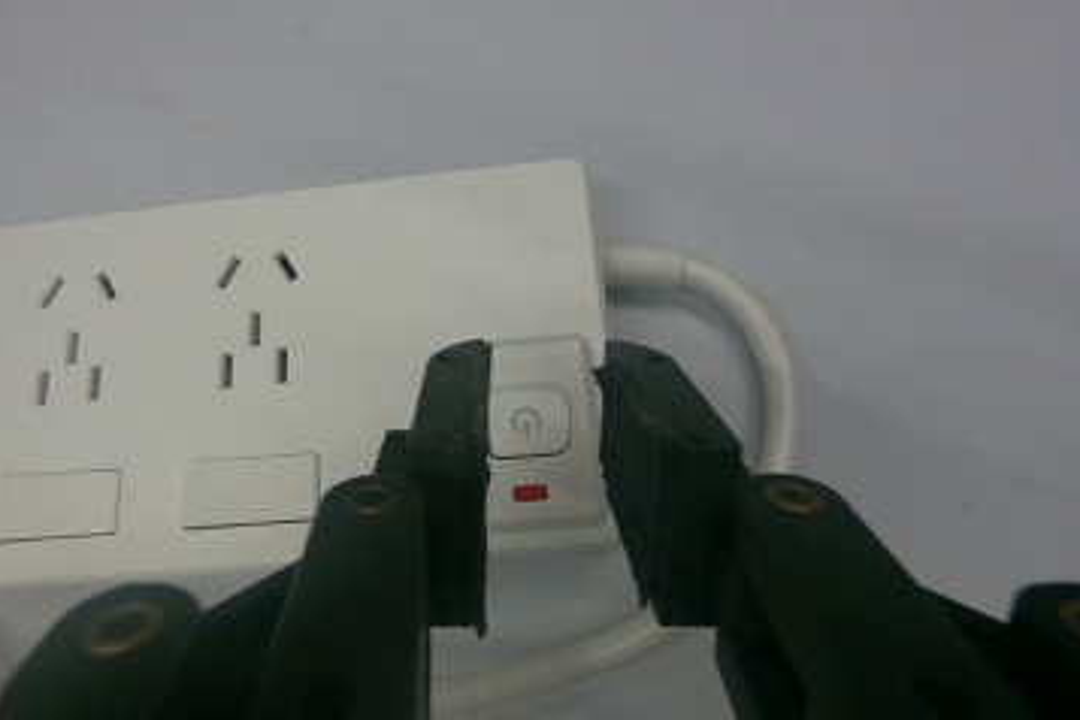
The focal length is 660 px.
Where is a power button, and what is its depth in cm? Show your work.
Location: (527, 409)
Opposite edges: (530, 388), (530, 455)
Size in the image = 455 − 388 = 67 px
Actual size ≈ 1.3 cm
Distance = focal length × actual size ÷ size in the image = 660 × 1.3 ÷ 67 = 12.8 cm
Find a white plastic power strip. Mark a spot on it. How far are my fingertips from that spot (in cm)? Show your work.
Where the fingertips would meet: at (540, 407), depth ≈ 11.2 cm
White plastic power strip: at (134, 373), depth ≈ 14.4 cm
Ahead = object depth − fingertip depth = 14.4 − 11.2 = 3.2 cm
Right of the fingertips ≈ -8.7 cm
Down from the fingertips ≈ -0.5 cm
Total distance = √(ahead² + right² + down²) = √(3.2² + (-8.7)² + (-0.5)²) = 9.3 cm
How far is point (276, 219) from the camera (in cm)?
15.0
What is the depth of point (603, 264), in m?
0.151
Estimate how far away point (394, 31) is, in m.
0.189
